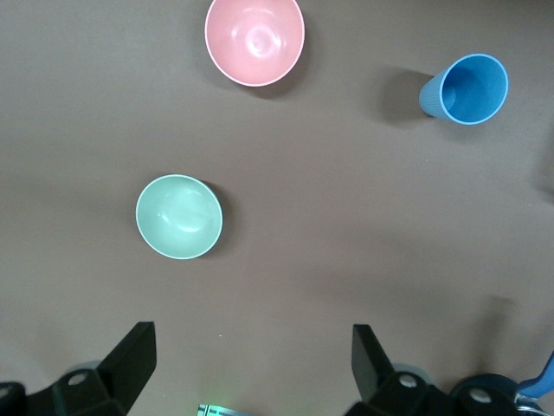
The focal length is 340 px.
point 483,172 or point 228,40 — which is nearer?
point 228,40

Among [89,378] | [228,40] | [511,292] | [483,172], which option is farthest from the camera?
[511,292]

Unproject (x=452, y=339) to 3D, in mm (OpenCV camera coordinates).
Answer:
(316, 237, 606)

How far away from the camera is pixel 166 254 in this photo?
1.770 feet

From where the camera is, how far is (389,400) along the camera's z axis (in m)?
0.10

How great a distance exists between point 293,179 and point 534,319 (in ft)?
1.64

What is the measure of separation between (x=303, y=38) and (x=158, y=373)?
0.64 m

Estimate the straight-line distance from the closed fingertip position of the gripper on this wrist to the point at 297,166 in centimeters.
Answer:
40.3

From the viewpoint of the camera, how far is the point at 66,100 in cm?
53.2

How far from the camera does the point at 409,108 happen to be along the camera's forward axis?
51.7 cm

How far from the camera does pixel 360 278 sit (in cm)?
58.5

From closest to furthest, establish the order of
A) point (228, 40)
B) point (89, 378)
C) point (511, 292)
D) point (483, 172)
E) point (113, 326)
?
point (89, 378), point (228, 40), point (483, 172), point (511, 292), point (113, 326)

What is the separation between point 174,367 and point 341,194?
45.9cm

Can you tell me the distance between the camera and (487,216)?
1.809 feet

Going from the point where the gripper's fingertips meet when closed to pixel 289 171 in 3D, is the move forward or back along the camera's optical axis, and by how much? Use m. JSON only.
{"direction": "forward", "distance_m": 0.382}

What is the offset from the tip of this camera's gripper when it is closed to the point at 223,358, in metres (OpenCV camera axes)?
(-0.094, 0.223, 0.470)

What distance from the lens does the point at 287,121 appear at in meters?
0.53

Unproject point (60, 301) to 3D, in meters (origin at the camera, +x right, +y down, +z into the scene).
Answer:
(-0.408, 0.171, 0.617)

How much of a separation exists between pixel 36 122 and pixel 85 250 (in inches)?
8.94

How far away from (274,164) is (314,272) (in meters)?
0.20

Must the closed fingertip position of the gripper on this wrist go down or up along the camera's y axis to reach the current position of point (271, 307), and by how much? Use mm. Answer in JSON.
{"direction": "down", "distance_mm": 117}

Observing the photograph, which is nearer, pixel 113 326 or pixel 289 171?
pixel 289 171

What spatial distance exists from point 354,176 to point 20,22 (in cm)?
56.7

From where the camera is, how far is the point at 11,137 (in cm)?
54.8

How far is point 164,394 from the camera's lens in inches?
25.94

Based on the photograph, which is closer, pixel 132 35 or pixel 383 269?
pixel 132 35

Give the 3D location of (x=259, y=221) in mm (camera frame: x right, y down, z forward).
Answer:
(-34, 20, 568)
